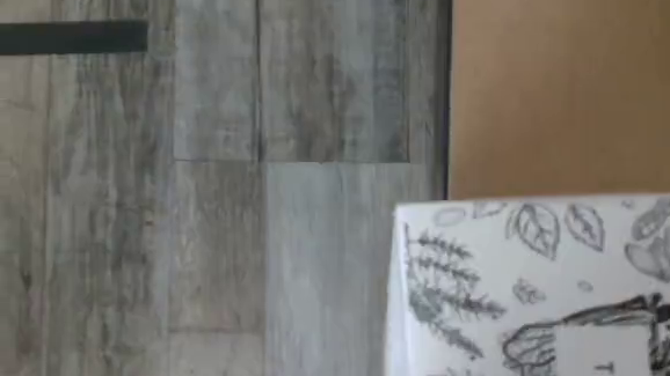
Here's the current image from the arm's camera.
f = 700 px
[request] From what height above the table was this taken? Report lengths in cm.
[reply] 32.7 centimetres
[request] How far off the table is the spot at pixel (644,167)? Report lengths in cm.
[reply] 0.0 centimetres
